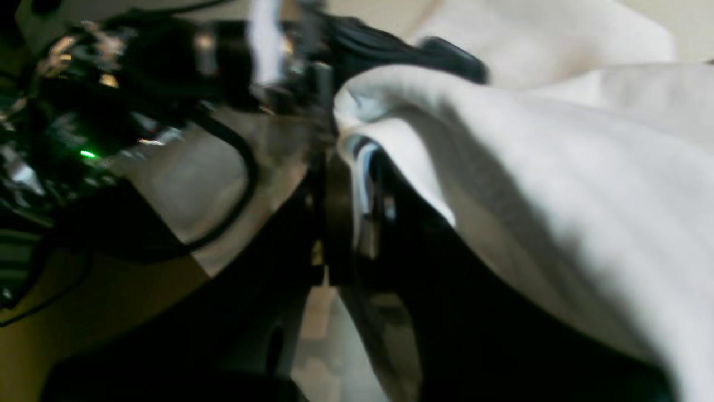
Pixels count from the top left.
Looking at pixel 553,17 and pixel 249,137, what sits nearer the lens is pixel 553,17.
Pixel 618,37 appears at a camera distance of 20 cm.
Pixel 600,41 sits 20 cm from the camera.
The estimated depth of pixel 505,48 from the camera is 22 cm.
